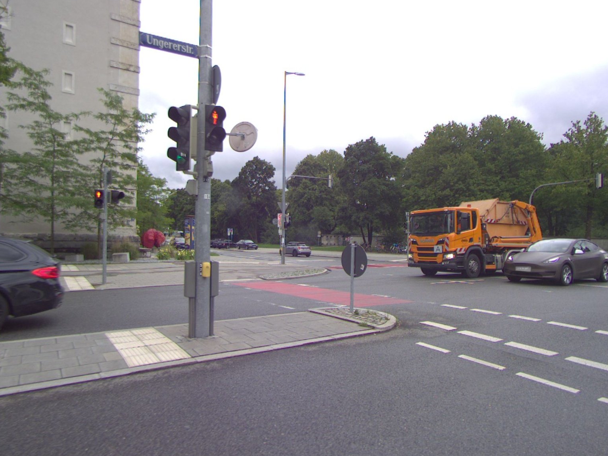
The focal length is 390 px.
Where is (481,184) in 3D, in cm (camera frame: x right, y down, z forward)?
(1798, -421, 4100)

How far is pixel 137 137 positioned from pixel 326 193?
45299 millimetres

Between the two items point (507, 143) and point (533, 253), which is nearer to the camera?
point (533, 253)

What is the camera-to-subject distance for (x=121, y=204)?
24168 mm

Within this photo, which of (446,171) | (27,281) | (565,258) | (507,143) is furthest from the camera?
(507,143)

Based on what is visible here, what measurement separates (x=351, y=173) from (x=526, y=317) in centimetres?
4159

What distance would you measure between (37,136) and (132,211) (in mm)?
5720

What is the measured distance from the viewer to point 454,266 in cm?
1722

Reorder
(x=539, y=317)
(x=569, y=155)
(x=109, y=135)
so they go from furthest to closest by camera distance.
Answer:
(x=569, y=155) → (x=109, y=135) → (x=539, y=317)

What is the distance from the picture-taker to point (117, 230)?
2402cm

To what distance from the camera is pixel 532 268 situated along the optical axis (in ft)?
47.9

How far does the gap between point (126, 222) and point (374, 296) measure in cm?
1601

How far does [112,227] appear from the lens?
781 inches

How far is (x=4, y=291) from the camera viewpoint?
5.47m

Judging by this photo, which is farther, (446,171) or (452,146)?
(452,146)

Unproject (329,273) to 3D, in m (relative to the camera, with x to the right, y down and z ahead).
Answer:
(1.09, 1.92, 17.28)

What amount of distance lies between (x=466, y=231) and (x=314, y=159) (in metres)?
54.5

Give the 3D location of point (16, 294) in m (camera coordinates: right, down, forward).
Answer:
(-4.35, 0.96, 5.64)

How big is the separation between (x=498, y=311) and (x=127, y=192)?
898 inches

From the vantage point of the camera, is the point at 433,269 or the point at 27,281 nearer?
the point at 27,281

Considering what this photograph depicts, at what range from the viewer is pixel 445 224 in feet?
61.3

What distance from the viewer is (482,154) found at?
4811 centimetres

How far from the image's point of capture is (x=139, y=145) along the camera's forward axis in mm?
21233
